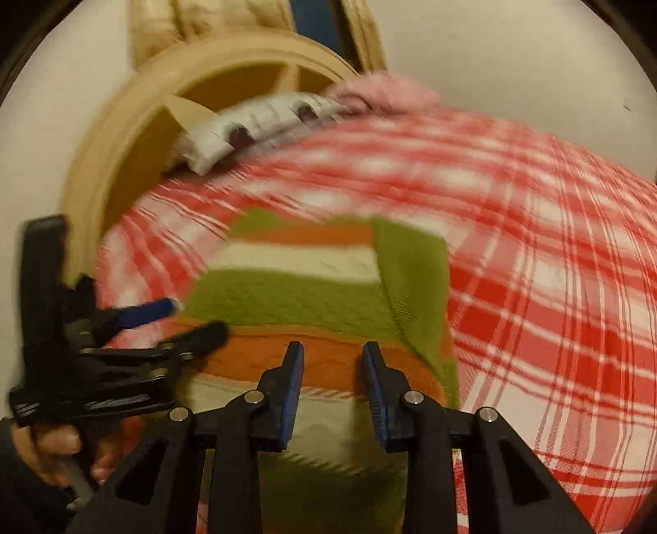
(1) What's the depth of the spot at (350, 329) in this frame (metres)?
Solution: 0.157 metres.
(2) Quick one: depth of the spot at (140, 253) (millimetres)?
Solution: 402 millimetres.
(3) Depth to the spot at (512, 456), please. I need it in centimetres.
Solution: 4.7 centimetres.
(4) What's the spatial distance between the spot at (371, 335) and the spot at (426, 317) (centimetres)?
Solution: 4.0 centimetres.
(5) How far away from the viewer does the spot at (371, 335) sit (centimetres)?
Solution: 15.2 centimetres.
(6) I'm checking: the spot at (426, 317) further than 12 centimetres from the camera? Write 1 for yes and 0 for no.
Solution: 1
